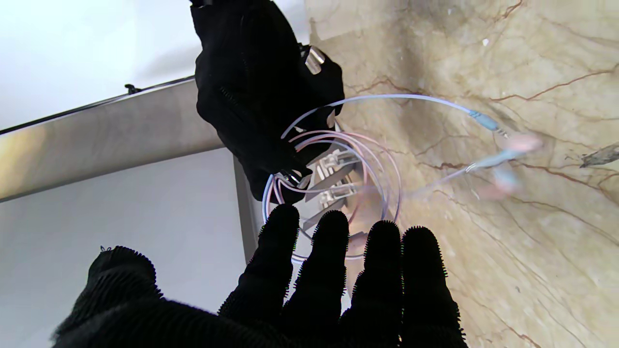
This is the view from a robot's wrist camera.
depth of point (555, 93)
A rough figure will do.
0.16 m
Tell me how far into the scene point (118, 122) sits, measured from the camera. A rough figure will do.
0.86 m
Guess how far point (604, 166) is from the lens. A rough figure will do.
0.15 m
